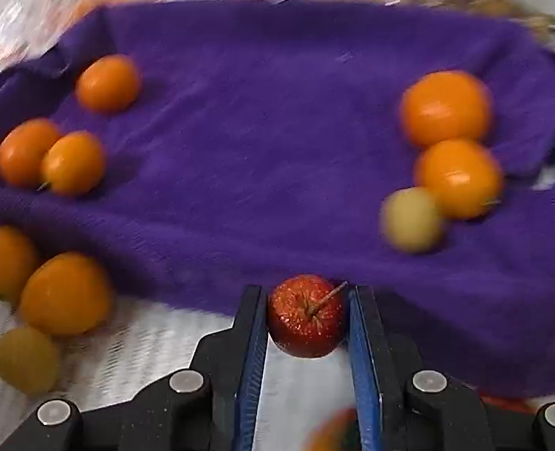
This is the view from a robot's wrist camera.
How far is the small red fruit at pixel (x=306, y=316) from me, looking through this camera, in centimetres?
11.3 centimetres.
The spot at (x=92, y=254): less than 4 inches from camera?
No.
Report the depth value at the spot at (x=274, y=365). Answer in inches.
5.9 inches.
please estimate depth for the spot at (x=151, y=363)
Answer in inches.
6.1 inches.
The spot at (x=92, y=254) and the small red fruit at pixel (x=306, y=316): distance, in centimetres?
9.5 centimetres.
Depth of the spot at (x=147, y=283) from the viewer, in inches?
6.4 inches.
